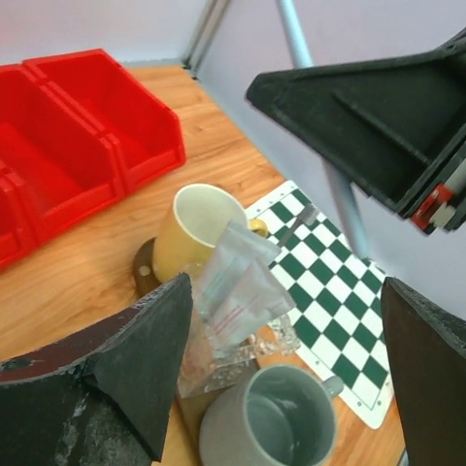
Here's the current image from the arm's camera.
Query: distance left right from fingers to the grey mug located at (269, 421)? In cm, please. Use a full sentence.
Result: Measured sideways from the fingers, the position of the grey mug located at (269, 421) is 1.9 cm left.
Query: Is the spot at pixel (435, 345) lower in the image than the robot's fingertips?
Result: Yes.
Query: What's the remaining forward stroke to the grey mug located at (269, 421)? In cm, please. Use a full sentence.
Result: Measured along the approach axis, the fingertips are short of the grey mug located at (269, 421) by 3.7 cm.
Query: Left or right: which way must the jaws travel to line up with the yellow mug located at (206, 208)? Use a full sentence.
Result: To bring the tool in line with the yellow mug located at (206, 208), nudge it left.
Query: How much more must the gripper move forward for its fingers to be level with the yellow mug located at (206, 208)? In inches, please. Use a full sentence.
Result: Only counting the approach direction, the yellow mug located at (206, 208) is forward of the fingertip plane by 8.8 in.
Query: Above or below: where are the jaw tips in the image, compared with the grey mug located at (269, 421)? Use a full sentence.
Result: The jaw tips appear above the grey mug located at (269, 421) in the image.
